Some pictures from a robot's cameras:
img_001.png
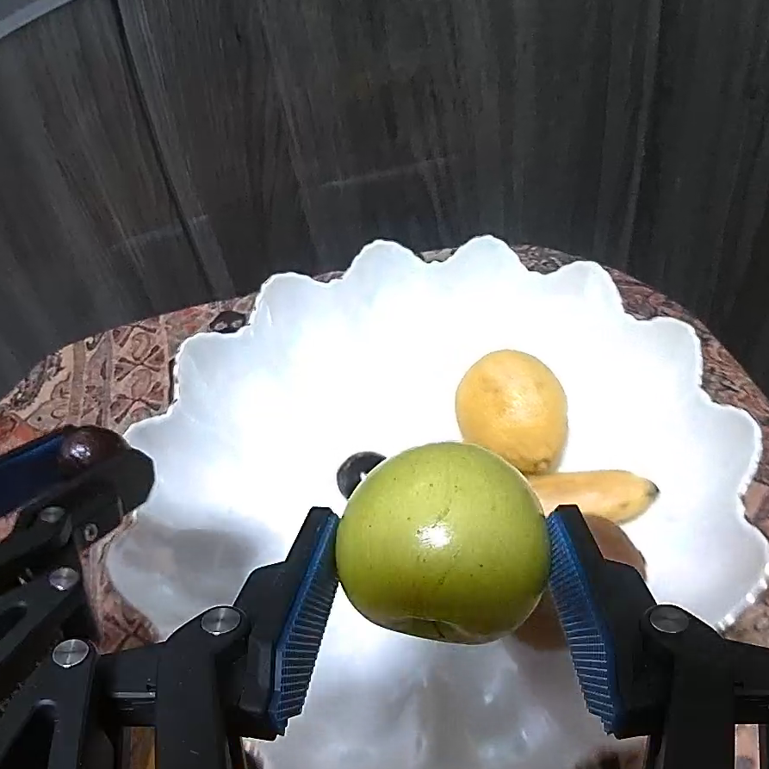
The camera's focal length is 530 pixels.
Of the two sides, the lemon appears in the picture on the right.
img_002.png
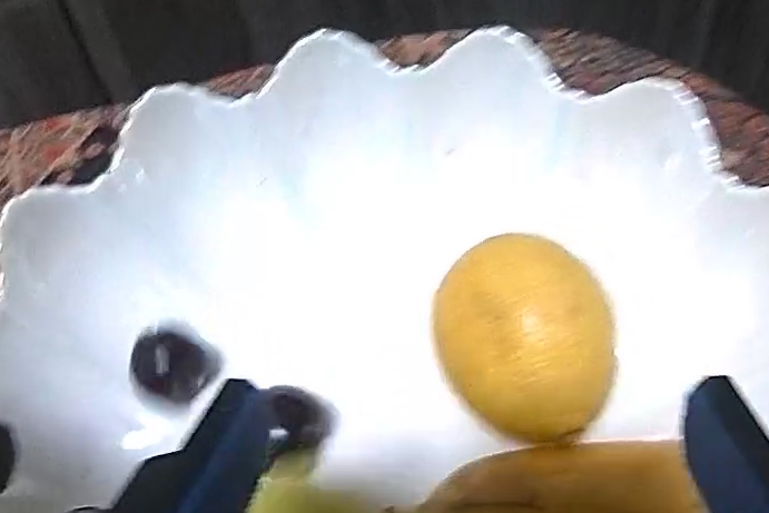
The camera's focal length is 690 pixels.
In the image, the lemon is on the right.
